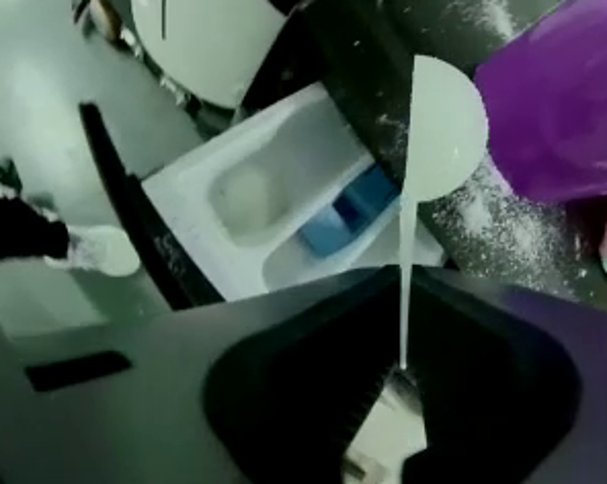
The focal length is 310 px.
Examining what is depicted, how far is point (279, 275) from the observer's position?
0.642 ft

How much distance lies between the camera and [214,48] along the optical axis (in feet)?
1.615

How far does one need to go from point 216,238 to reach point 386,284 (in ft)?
0.318

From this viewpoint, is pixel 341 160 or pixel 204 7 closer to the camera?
pixel 341 160

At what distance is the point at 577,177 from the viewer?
13.8cm

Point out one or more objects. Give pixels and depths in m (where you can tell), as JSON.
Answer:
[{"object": "spoon", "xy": [446, 128]}, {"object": "open detergent drawer", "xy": [265, 199], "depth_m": 0.183}]

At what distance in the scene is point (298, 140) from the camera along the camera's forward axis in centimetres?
18.5

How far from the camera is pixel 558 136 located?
0.420 ft

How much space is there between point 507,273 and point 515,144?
0.084 metres

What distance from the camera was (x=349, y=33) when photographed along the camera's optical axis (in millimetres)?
141

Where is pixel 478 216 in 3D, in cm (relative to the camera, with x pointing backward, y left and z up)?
(-16.7, -10.2, 1.0)

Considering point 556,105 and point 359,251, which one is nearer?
point 556,105

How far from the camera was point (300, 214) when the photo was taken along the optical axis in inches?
7.40

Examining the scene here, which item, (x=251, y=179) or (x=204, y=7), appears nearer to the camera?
(x=251, y=179)

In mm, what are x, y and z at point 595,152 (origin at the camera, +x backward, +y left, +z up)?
(-115, -156, 35)

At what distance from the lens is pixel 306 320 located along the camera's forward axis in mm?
83

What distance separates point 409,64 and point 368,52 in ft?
0.098

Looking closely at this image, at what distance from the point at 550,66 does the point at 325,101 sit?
0.465 feet
